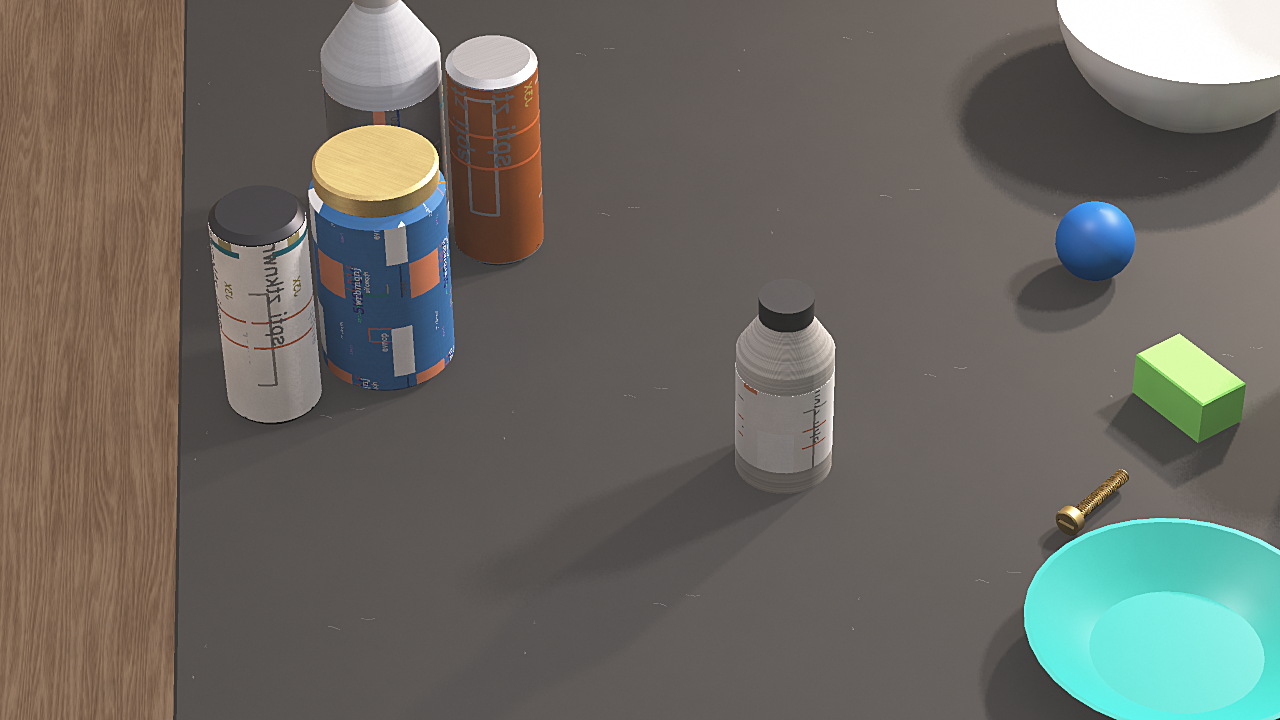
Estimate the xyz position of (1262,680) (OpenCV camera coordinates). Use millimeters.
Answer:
(319, 164, 1751)

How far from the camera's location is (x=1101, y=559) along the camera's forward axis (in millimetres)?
1806

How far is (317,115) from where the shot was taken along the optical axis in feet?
7.068

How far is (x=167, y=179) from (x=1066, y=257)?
4.901 feet

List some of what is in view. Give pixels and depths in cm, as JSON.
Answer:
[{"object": "can", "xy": [495, 149], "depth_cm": 197.4}, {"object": "jar", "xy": [382, 257], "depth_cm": 187.6}]

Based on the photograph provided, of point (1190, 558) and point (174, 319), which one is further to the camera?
point (174, 319)

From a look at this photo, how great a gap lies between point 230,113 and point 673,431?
1.367ft

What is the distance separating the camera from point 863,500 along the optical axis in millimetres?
1868

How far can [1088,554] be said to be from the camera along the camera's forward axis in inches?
71.02

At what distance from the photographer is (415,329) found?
1.915m

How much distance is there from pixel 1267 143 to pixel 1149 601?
43.2cm

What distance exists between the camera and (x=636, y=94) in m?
2.168

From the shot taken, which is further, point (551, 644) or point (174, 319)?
point (174, 319)

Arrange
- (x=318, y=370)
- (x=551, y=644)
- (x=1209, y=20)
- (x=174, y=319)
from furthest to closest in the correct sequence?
(x=174, y=319) > (x=1209, y=20) > (x=318, y=370) > (x=551, y=644)

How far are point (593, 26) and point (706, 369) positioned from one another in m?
0.358

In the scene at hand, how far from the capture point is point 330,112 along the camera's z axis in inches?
78.61

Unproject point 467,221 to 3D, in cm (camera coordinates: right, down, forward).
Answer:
(-10.2, -8.2, 201.5)

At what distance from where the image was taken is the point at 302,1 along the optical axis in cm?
225.5
